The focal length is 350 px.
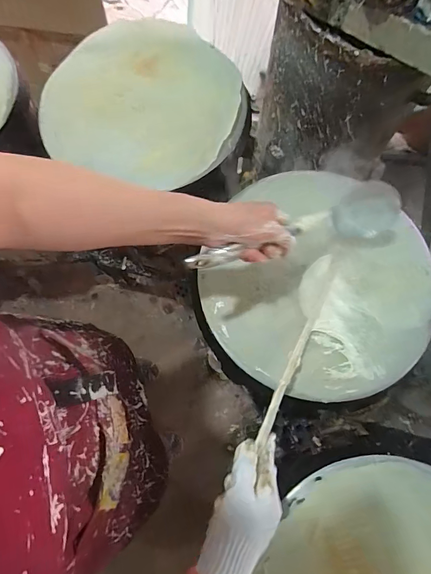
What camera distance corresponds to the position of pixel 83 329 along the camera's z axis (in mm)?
639

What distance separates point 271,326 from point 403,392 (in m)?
0.697

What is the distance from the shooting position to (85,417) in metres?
0.412

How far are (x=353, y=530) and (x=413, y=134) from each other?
170.3 centimetres

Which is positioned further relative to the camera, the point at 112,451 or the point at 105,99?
the point at 105,99

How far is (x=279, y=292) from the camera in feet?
1.813

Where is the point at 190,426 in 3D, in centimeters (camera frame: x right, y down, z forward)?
(-9.6, 54.3, 135.4)

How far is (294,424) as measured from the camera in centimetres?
65.9

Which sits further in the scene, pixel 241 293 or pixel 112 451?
pixel 241 293

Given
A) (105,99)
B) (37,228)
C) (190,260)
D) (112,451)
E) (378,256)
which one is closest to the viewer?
(37,228)

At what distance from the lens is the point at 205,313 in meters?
0.556

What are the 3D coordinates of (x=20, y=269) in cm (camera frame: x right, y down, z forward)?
(-74.6, -6.5, 132.9)

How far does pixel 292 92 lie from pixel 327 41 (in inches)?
5.74

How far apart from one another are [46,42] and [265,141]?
1140mm

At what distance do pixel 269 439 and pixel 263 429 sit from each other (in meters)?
0.020

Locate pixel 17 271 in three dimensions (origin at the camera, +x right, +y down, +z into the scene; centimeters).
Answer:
(-76.0, -6.1, 133.1)

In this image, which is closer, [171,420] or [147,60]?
[147,60]

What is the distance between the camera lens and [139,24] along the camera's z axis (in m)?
0.701

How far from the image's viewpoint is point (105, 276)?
1.399 metres

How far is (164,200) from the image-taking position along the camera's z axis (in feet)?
1.180

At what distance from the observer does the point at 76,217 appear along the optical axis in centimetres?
33.5

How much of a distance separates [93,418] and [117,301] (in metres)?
0.993

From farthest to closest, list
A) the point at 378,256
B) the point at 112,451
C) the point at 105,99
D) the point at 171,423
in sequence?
1. the point at 171,423
2. the point at 105,99
3. the point at 378,256
4. the point at 112,451
